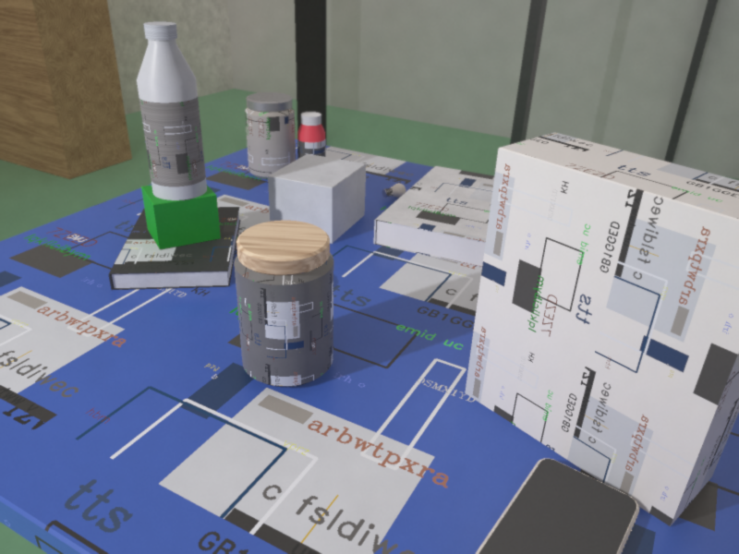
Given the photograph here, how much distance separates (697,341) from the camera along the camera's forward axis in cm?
34.0

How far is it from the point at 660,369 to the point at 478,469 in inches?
5.56

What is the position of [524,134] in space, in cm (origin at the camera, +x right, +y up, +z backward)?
(58.5, 54.0, -232.0)

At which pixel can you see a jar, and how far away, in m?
(270,132), 0.889 m

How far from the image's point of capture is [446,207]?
0.769 m

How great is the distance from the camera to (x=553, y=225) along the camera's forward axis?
38.8 cm

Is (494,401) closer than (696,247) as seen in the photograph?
No

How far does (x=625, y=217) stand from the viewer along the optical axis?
0.350 meters

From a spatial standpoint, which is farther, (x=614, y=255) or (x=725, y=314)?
(x=614, y=255)

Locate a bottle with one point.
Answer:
(310,135)

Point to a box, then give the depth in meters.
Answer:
(181,219), 0.664 meters

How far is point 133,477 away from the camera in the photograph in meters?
0.412

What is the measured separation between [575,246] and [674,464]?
146 mm

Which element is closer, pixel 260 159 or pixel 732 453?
pixel 732 453

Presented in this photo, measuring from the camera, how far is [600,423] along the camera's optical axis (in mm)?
407

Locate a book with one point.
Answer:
[177,260]

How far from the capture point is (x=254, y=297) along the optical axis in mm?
459

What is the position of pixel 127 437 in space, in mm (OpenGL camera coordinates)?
(-175, -116, -445)

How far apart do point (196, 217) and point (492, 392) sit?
37.9 centimetres

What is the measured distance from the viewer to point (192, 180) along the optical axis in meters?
0.651

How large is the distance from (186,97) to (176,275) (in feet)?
0.589
